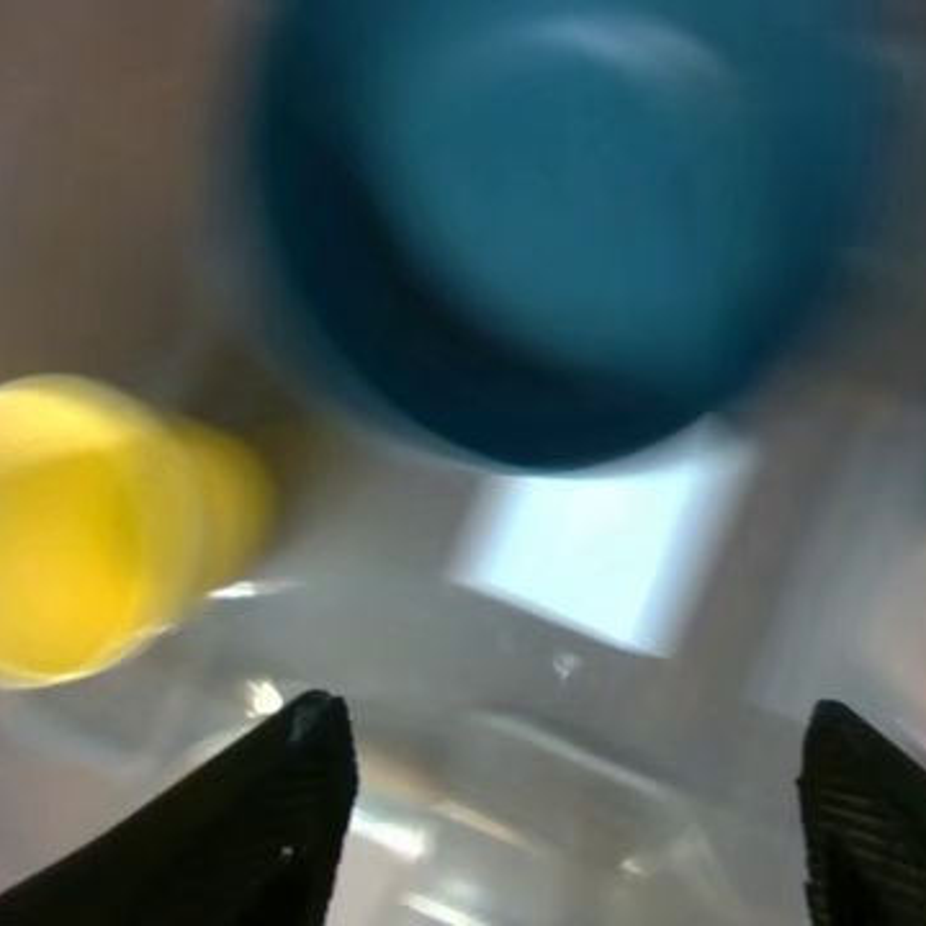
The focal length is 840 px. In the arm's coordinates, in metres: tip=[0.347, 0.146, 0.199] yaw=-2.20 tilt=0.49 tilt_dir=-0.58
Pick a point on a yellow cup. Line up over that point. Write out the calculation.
Yellow cup: at (73, 510)
Where the gripper would land: (584, 590)
Offset right in the image: about -0.145 m
Offset up in the image: about 0.028 m
Image right, in the arm's axes = (cos(yaw), sin(yaw)) = (cos(-2.20), sin(-2.20)) = (-0.589, -0.808)
Image up, in the arm's axes = (-sin(yaw), cos(yaw)) = (0.808, -0.589)
Move = offset right * image right + offset up * image up = -0.145 * (-0.589, -0.808) + 0.028 * (0.808, -0.589) = (0.108, 0.101) m
Target = tip + move = (0.347, 0.146) + (0.108, 0.101) = (0.455, 0.247) m
Distance to move = sqrt(0.108^2 + 0.101^2) = 0.148 m
Lined up before the move (within 0.02 m)? 0.148 >= 0.02, so no
